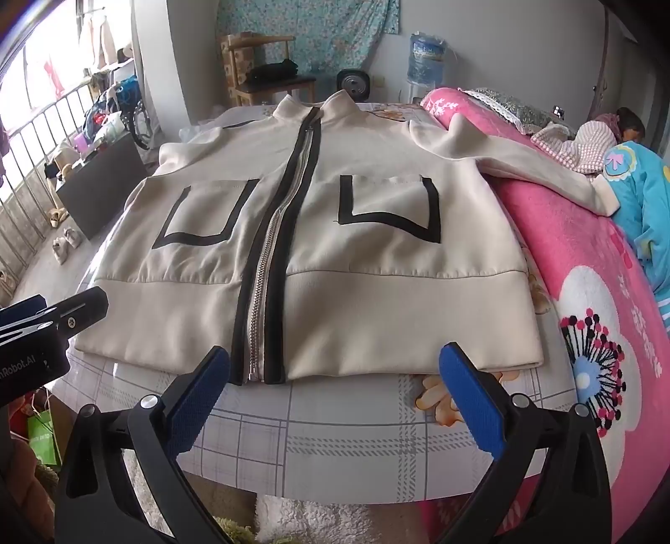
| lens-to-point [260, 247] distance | 0.238 m |
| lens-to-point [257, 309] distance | 0.195 m |
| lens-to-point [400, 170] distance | 0.319 m |
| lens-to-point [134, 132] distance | 1.327 m |
